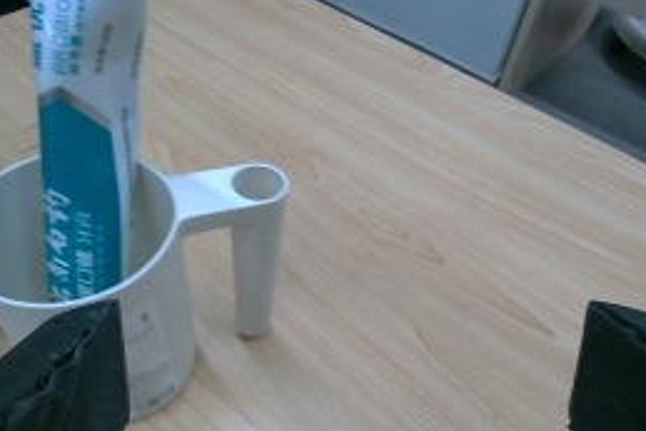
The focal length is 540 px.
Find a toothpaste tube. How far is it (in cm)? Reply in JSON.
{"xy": [88, 23], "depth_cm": 15.9}
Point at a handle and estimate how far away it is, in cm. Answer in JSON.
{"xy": [233, 198], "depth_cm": 19.7}
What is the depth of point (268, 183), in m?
0.210
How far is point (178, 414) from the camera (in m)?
0.249
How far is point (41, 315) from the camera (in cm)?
16.8
